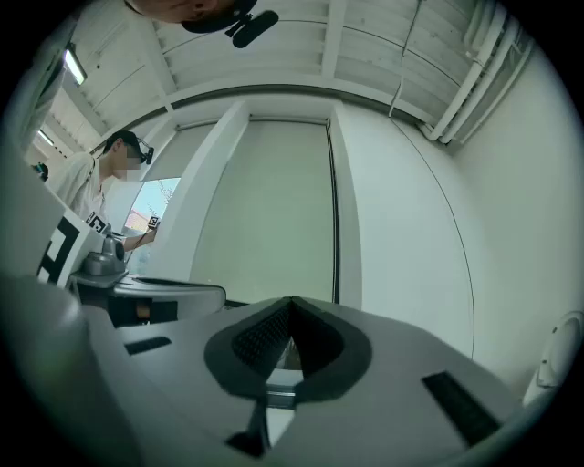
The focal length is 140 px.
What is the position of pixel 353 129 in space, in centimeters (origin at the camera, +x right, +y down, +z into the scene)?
(41.3, -68.6, 75.6)

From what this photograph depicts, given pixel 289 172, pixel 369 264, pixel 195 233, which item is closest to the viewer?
pixel 369 264

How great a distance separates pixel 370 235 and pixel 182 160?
4.645ft

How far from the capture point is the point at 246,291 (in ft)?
1.886

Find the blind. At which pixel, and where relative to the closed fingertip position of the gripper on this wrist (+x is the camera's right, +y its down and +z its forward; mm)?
(270, 210), offset (-109, -169, 621)

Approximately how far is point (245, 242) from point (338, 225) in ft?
1.598

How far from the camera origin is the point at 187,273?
1.813 ft

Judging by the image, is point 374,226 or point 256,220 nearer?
point 374,226

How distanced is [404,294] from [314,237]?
1.519 ft

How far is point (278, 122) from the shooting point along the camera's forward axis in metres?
1.062

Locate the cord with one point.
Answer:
(333, 210)

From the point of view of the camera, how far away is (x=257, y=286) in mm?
585

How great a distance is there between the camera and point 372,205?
528 mm

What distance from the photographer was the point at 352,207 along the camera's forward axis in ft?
1.846

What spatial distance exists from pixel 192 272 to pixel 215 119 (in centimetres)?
144.2

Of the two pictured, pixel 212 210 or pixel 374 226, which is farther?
pixel 212 210

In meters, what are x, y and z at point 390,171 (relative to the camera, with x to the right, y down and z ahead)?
(0.534, -0.328, 0.625)

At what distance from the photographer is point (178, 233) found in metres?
0.481

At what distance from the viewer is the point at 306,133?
3.314 feet
